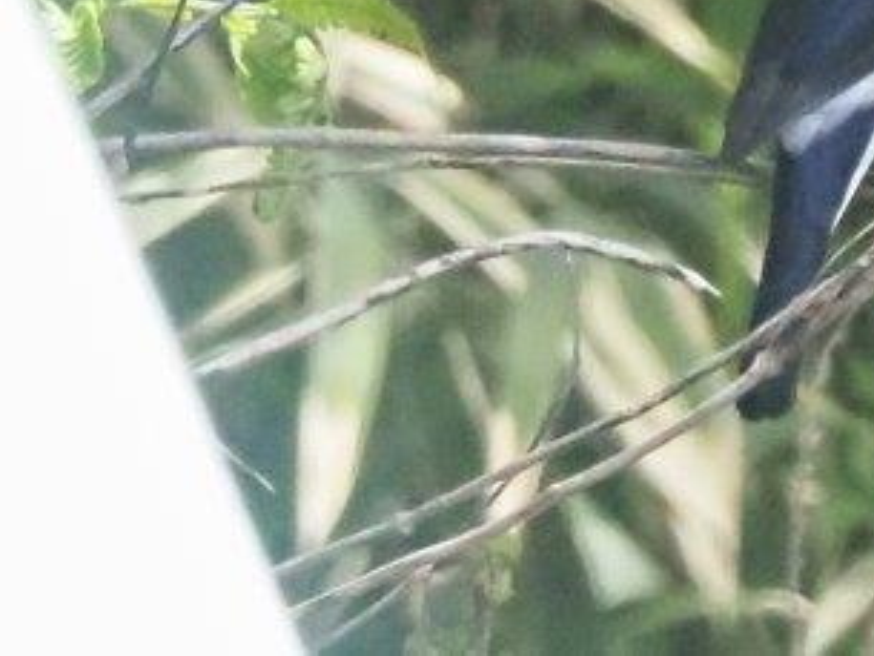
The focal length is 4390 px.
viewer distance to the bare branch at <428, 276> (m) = 0.74
